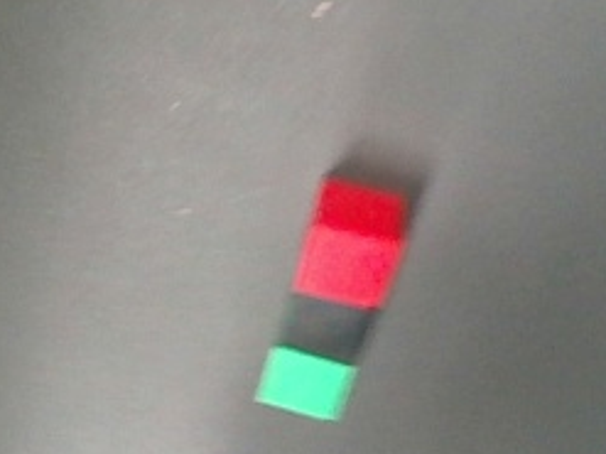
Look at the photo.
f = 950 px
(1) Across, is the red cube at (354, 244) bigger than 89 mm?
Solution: No
